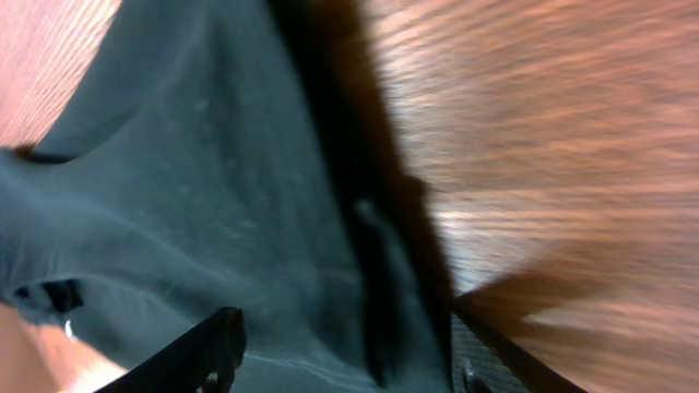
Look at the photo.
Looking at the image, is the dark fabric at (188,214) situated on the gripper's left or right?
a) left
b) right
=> a)
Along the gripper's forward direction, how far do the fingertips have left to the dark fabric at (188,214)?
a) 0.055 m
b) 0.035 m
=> a)
